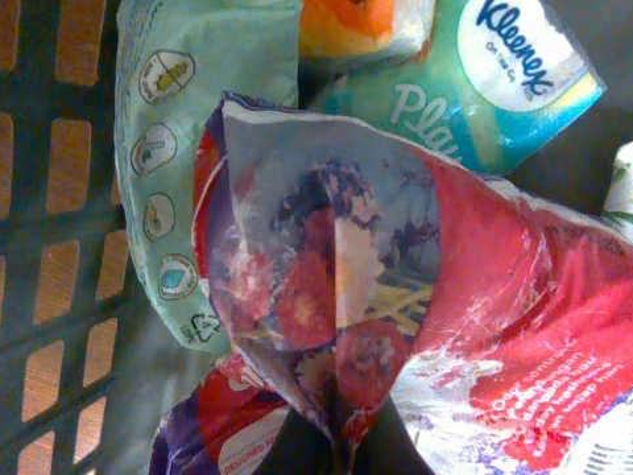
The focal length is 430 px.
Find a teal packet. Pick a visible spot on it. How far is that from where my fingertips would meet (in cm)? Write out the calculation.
Where the fingertips would meet: at (345, 390), depth ≈ 9.5 cm
Teal packet: at (503, 83), depth ≈ 11.5 cm
Ahead = object depth - fingertip depth = 11.5 - 9.5 = 2.0 cm
Right of the fingertips ≈ 4.3 cm
Down from the fingertips ≈ -7.6 cm
Straight-line distance = √(ahead² + right² + down²) = √(2.0² + 4.3² + (-7.6)²) = 9.0 cm
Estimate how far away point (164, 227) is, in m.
0.107
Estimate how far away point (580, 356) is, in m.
0.090
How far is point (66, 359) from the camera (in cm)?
14.4
